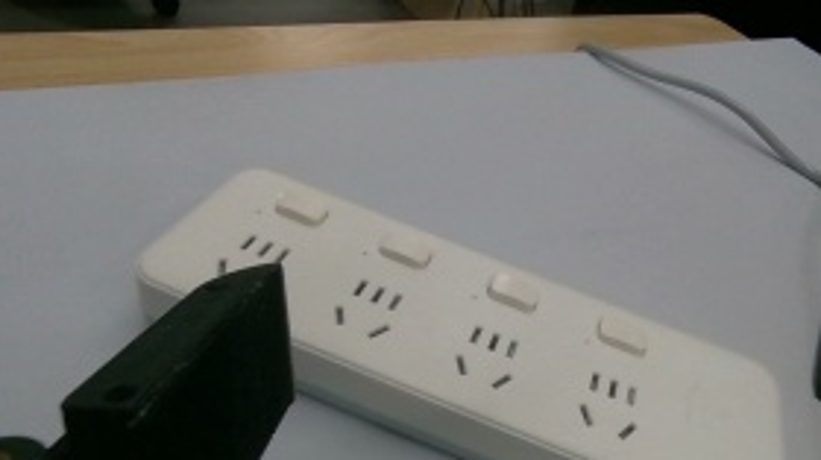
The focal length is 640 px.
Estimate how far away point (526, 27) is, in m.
0.540
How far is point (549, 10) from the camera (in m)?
1.984
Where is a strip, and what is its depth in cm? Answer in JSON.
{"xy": [453, 344], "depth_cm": 20.7}
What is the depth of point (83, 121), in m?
0.289
